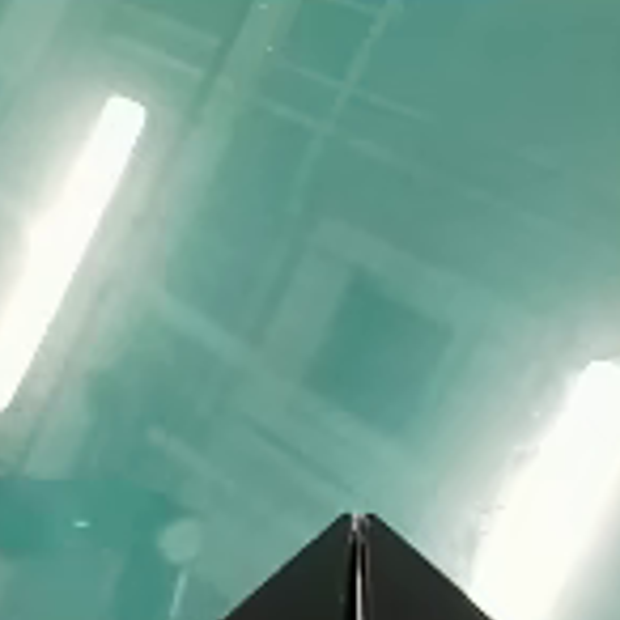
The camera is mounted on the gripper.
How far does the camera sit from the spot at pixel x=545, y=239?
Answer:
Roughly 46.6 centimeters from the viewpoint.
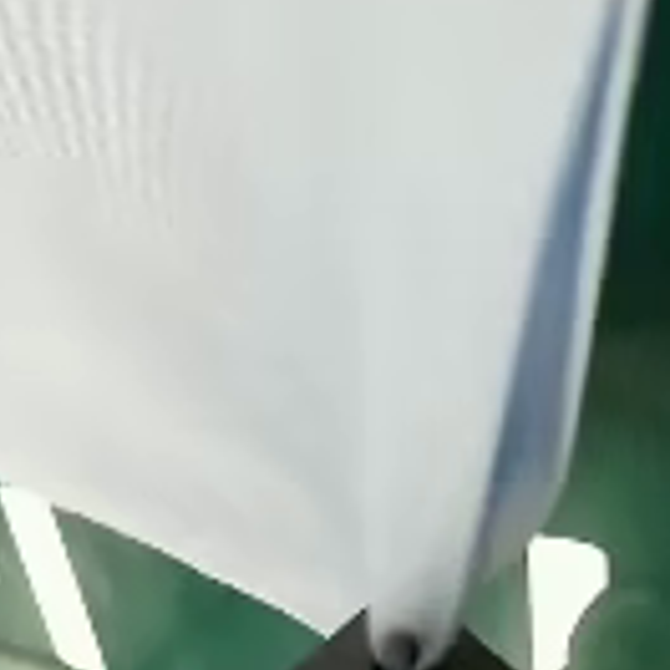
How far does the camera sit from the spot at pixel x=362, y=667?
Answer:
Roughly 13.9 centimeters from the viewpoint.
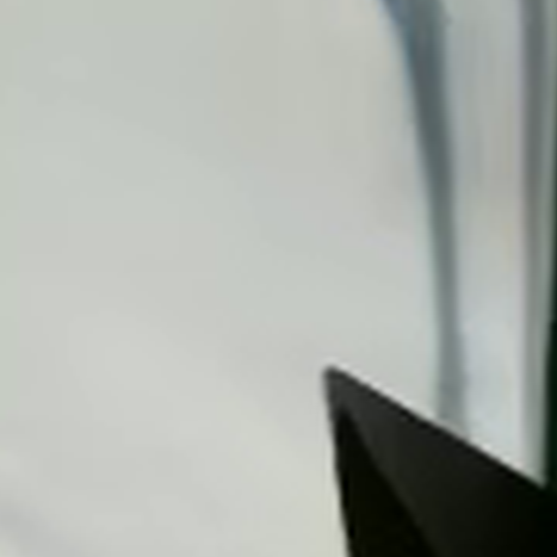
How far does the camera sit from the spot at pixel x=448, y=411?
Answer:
Roughly 22.7 centimeters from the viewpoint.
